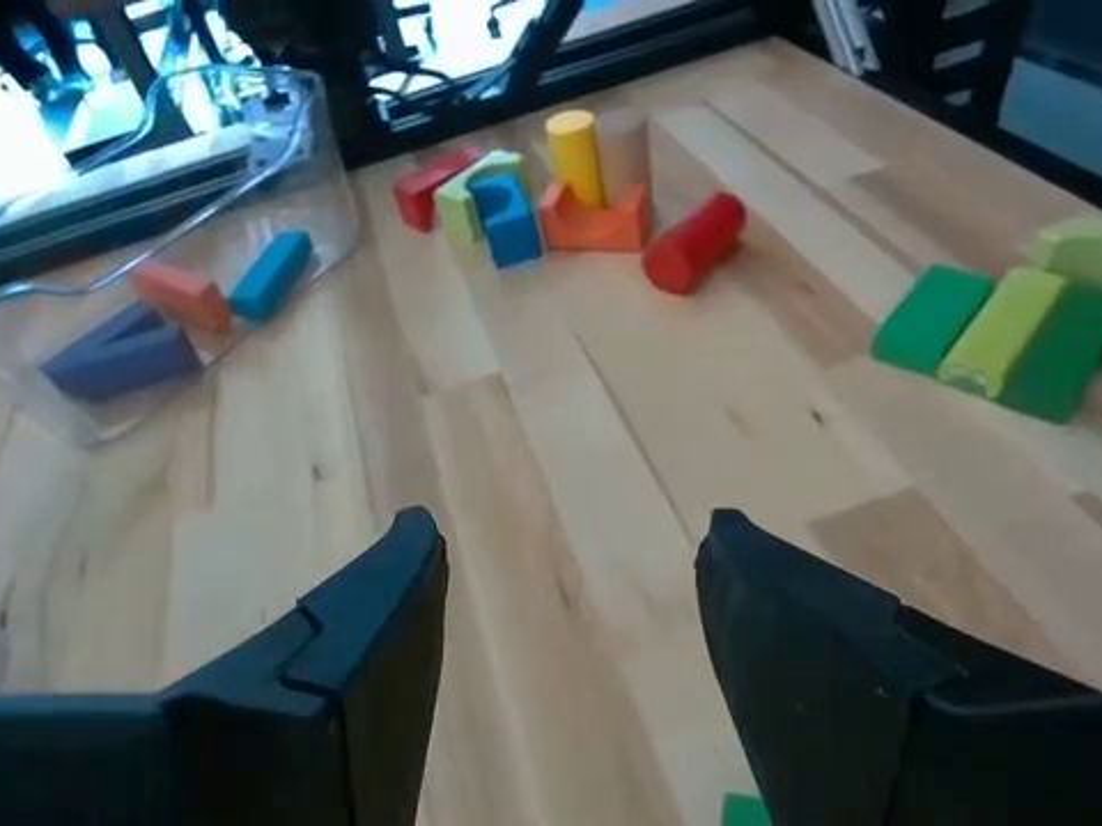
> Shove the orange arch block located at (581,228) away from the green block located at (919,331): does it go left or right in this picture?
left
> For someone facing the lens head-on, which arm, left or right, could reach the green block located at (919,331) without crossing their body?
left
